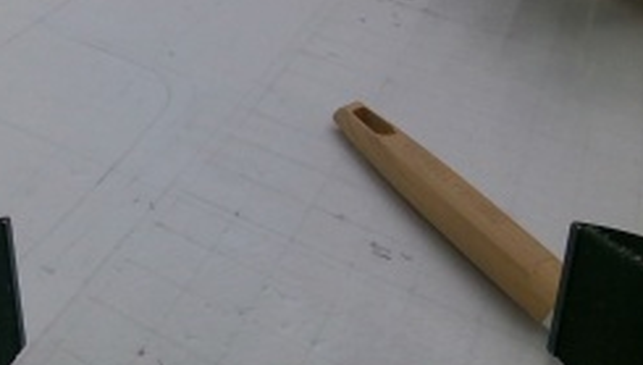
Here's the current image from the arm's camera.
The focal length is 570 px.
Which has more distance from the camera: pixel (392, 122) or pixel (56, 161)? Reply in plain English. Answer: The farther one is pixel (392, 122).
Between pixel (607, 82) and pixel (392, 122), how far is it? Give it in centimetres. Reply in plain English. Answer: Around 13.2 cm, point to point.
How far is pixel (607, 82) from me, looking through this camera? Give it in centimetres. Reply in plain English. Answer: Around 33.3 cm.
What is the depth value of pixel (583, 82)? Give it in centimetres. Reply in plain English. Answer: 33.0 cm, roughly.
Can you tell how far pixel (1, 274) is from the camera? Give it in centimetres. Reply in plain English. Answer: Somewhere near 7.8 cm.
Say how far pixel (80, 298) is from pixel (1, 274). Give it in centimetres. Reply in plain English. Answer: I get 10.7 cm.
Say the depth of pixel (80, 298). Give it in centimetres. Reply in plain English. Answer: Pixel (80, 298) sits about 17.7 cm away.
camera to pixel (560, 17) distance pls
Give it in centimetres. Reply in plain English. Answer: Somewhere near 38.5 cm.
